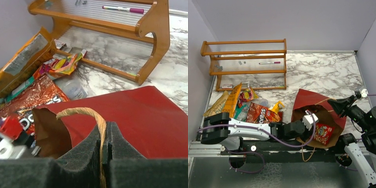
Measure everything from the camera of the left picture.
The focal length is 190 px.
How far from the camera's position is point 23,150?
18.8 centimetres

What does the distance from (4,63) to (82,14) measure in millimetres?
424

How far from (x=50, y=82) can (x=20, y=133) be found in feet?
1.235

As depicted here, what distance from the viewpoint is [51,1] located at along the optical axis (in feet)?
2.456

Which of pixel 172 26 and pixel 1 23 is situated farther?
pixel 1 23

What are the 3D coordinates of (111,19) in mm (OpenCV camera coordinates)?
(49, -203, 533)

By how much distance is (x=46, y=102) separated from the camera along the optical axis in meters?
0.547

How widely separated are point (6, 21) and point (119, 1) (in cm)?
45.7

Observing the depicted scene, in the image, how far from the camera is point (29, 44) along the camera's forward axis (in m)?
0.573

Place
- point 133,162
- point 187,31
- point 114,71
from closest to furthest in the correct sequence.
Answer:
point 133,162, point 114,71, point 187,31

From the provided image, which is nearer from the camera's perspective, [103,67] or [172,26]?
[103,67]

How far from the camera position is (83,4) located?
65.2 cm

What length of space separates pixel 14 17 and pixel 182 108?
0.707 m

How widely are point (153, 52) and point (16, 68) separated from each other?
0.407m

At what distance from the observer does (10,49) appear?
833 mm

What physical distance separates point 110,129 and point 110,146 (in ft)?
0.089

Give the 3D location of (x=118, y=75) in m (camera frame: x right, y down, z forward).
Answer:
(0.077, -0.057, 0.603)

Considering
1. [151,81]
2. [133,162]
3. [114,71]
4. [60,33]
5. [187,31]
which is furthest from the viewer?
[60,33]

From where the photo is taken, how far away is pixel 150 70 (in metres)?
0.565

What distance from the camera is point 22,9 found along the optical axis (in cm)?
80.1

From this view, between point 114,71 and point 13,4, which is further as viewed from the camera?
point 13,4

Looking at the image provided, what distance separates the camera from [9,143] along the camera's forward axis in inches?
7.72

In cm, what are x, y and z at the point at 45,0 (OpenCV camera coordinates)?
(-18.1, -35.4, 76.5)
